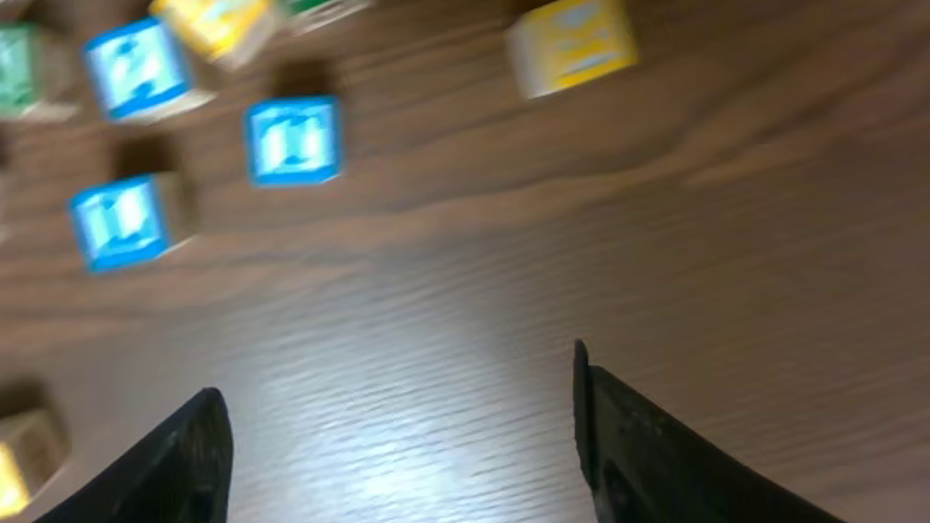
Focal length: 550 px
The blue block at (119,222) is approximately 3.4 cm in width.
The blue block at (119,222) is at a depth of 20.6 cm.
